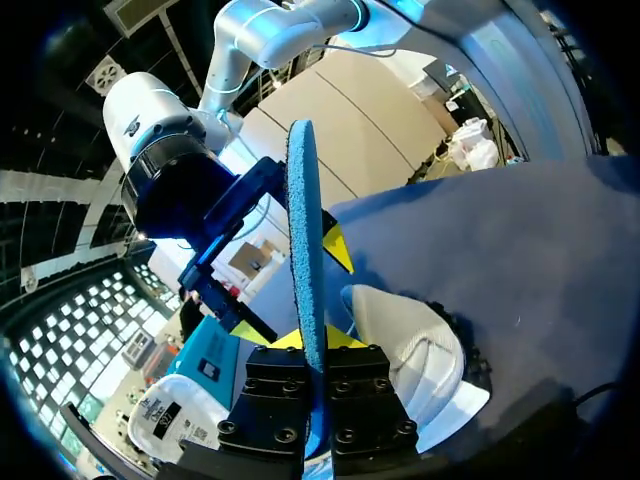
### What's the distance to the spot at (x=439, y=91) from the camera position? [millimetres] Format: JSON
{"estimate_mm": 1666}

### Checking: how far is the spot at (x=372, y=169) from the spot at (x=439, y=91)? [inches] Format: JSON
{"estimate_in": 53.2}

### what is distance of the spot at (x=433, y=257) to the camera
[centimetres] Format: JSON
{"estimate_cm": 24.1}

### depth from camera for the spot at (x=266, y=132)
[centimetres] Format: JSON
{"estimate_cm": 187.1}

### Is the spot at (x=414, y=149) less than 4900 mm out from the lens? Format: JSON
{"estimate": true}

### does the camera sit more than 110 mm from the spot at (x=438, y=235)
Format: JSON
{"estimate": true}

